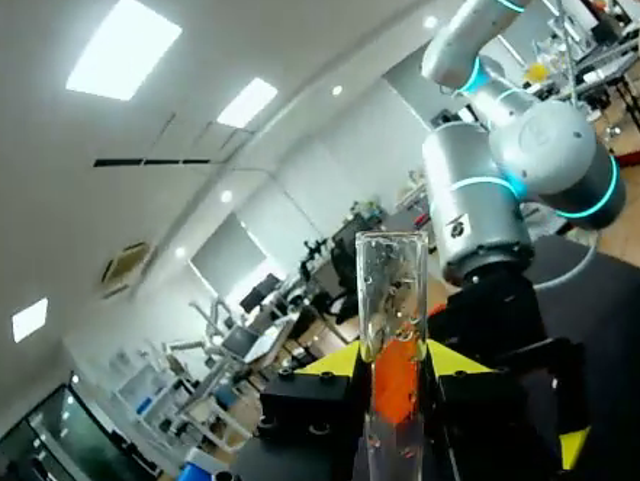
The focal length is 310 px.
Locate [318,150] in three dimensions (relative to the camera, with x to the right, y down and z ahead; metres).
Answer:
(-0.060, -1.532, 5.154)

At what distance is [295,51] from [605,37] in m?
3.377

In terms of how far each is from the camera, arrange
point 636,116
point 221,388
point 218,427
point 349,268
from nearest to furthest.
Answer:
1. point 636,116
2. point 349,268
3. point 218,427
4. point 221,388

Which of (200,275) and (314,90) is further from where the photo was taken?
(200,275)

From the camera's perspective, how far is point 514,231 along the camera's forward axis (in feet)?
0.777

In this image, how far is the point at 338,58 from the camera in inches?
131.63

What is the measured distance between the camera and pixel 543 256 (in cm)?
52.8

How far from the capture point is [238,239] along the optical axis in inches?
230.26

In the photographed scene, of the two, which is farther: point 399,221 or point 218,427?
point 218,427

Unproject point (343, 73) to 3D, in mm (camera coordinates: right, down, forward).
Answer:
(215, -2213, 3683)

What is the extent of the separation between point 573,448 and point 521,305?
130 mm

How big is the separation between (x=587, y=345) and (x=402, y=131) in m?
5.043

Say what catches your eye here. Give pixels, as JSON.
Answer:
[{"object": "test tube", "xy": [391, 287]}]

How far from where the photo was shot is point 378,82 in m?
4.731

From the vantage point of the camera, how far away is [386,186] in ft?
16.506

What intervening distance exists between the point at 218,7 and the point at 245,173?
3134 millimetres

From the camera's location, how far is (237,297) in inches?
239.95

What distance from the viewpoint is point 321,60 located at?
124.75 inches
